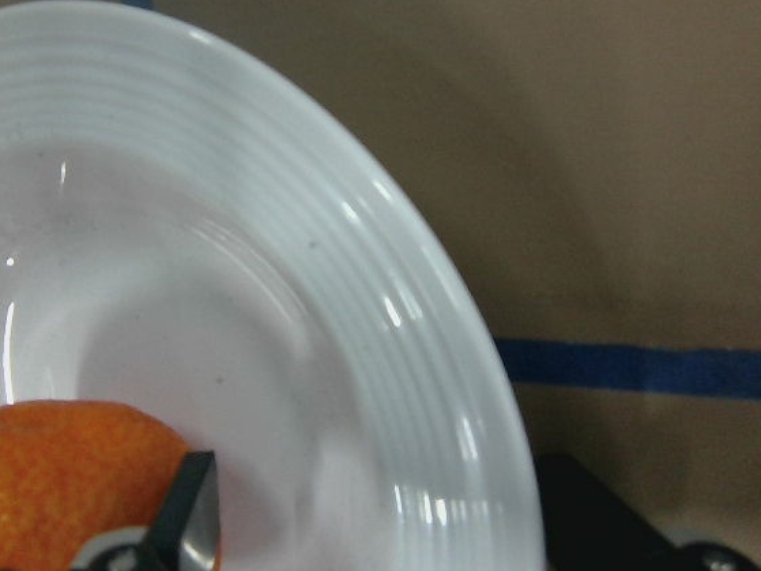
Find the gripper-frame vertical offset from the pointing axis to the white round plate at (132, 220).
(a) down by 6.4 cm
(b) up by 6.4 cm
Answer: (b) up by 6.4 cm
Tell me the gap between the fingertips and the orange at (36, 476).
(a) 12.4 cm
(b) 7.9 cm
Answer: (b) 7.9 cm
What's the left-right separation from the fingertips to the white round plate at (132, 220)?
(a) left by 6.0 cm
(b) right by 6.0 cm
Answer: (a) left by 6.0 cm
